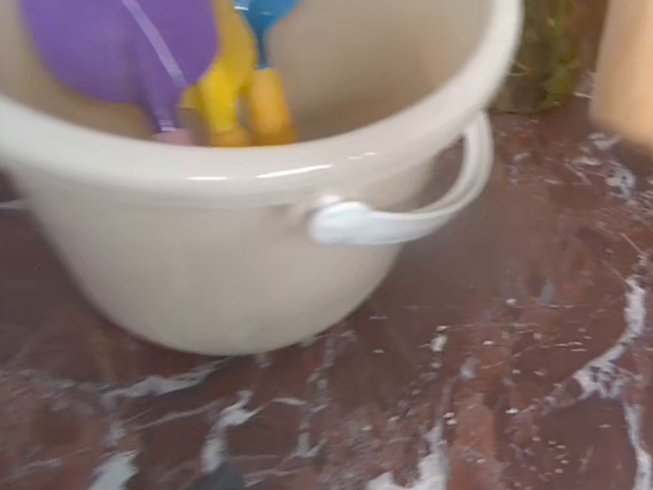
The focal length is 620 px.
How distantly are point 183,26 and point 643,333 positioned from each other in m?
0.304

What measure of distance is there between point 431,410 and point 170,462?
0.120 metres

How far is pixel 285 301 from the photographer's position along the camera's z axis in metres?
0.297

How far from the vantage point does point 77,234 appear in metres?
0.268

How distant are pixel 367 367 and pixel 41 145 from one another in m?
0.209

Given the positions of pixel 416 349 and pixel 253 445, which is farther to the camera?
pixel 416 349

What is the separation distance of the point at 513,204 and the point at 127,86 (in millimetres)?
232

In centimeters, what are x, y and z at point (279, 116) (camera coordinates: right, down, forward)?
(-2.1, -6.1, 33.2)

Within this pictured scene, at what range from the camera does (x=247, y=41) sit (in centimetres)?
30.7

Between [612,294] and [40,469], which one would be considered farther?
[612,294]

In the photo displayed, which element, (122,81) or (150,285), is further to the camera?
(122,81)

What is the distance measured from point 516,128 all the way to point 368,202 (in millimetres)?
275

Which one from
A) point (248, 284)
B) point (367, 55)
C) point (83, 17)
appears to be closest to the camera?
point (248, 284)

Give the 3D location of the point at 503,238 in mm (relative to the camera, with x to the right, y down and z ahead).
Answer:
(114, -2, 396)

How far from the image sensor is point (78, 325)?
363 millimetres

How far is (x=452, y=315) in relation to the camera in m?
0.369

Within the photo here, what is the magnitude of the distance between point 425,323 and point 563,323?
0.086 m

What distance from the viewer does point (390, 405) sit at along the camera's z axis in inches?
13.54

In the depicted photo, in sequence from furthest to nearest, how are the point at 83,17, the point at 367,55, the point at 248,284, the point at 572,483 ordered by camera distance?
the point at 367,55 → the point at 572,483 → the point at 83,17 → the point at 248,284

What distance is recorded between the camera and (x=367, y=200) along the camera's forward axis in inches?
8.07

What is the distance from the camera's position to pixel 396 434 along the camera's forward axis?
33.7 centimetres

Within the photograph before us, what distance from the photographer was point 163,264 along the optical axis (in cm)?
26.1

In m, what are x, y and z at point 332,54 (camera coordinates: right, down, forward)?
(0.005, -0.108, 0.385)
